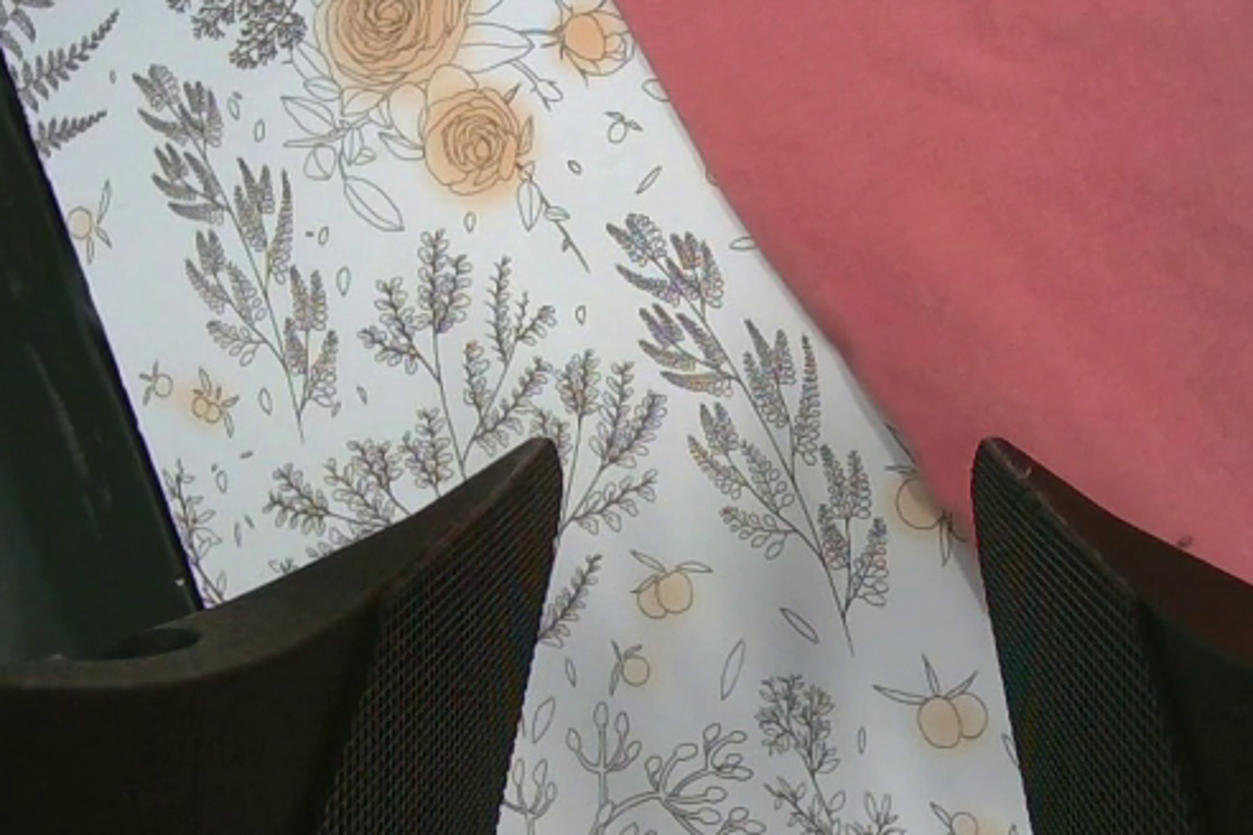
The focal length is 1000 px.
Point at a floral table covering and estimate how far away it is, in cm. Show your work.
Pixel: (396, 215)
Opposite edges: (179, 529), (710, 186)
Span in pixels = sqrt((710 - 179)^2 + (529 - 186)^2) = 632 px
True span ≈ 16.2 cm
Distance = focal length * true span / span in pixels = 1000 * 16.2 / 632 = 25.6 cm
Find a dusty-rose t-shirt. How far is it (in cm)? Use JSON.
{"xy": [1124, 62], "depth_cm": 21.9}
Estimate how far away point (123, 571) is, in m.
0.256
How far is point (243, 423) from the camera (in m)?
0.253
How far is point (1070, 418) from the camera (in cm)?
21.4
